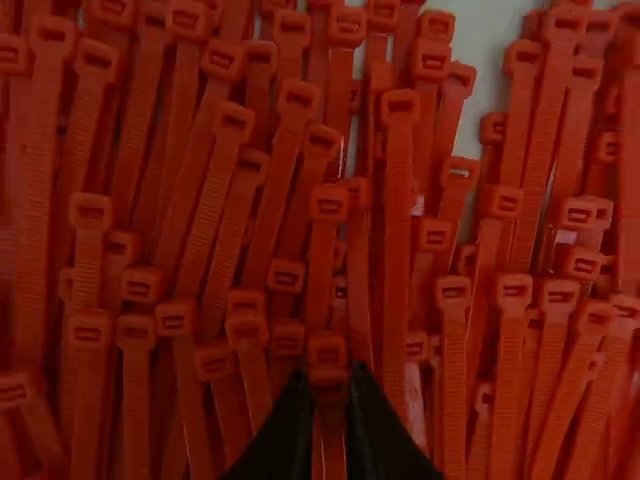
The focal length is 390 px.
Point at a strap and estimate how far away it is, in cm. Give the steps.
Position in the image: (298, 100)
Edges: (255, 287), (303, 82)
Size in pixels = sqrt((303 - 255)**2 + (287 - 82)**2) = 211 px
Actual size ~ 5.2 cm
Distance = focal length * actual size / size in pixels = 390 * 5.2 / 211 = 9.6 cm
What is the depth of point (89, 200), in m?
0.090
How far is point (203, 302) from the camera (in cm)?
9.7
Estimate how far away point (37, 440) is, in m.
0.096
